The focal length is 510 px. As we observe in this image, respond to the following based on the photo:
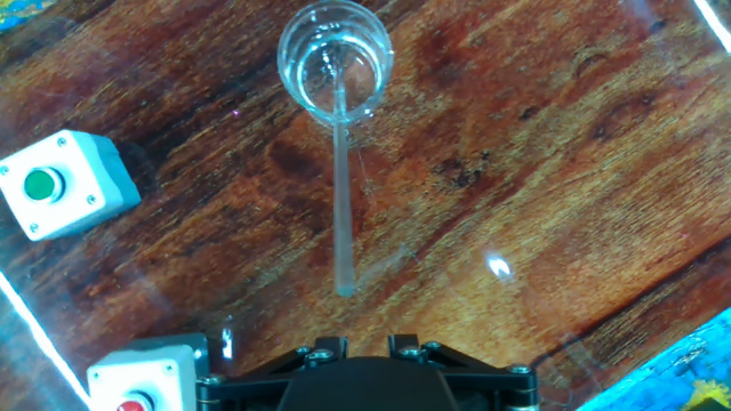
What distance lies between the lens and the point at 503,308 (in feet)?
1.683

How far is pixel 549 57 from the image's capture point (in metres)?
0.499

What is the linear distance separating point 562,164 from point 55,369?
0.536 metres

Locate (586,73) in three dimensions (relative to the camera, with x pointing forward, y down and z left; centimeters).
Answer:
(50.0, -13.5, -20.9)

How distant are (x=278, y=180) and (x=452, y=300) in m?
0.209

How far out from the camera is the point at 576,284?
0.513m

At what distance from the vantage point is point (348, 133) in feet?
1.641

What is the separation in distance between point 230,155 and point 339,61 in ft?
0.456

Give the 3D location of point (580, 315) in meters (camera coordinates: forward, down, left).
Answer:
(0.515, 0.102, -0.210)

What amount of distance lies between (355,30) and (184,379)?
0.325m

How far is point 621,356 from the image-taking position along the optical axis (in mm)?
518

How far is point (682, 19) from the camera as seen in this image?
19.60 inches

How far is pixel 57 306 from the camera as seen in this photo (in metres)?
0.505

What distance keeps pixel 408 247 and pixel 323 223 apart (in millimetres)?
86

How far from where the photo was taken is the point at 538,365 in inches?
20.33

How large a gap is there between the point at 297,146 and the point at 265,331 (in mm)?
185

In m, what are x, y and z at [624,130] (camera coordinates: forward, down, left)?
(0.504, -0.080, -0.247)

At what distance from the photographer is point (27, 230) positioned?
1.406 ft
